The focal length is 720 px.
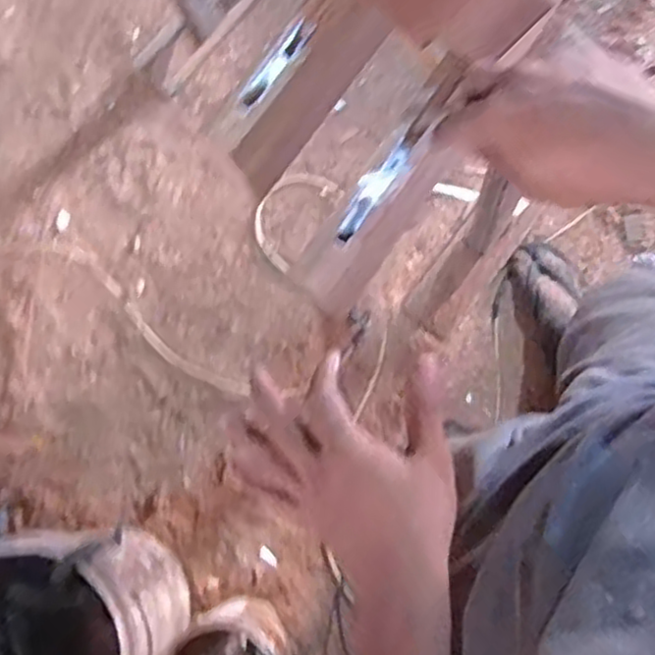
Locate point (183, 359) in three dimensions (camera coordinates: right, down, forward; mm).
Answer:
(-266, 49, 1426)

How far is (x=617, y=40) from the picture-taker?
4.518ft

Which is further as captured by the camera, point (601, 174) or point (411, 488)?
point (411, 488)

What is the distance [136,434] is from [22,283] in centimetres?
37.5

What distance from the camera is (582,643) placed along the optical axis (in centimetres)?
30.2

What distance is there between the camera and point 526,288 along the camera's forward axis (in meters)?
1.334

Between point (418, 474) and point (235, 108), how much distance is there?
11.99 inches

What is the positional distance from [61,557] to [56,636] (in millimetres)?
97

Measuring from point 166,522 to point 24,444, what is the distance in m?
0.295

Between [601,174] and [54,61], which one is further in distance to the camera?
[54,61]

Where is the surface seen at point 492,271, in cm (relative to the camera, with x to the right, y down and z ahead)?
(32.2, -11.3, 137.0)

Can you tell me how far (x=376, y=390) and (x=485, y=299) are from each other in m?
0.271

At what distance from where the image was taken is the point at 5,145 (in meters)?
1.519

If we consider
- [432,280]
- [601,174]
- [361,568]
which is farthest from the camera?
[432,280]

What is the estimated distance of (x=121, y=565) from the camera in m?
1.119

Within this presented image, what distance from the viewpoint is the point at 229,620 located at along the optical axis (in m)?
1.176

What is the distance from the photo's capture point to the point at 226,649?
46.14 inches

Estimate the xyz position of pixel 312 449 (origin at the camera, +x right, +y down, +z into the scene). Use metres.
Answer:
(-0.007, 0.073, 0.479)

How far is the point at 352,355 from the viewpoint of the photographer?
4.563 ft

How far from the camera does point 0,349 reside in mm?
1453

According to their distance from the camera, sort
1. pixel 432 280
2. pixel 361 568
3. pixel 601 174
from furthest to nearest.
pixel 432 280, pixel 361 568, pixel 601 174

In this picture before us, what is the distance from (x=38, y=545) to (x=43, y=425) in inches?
15.58
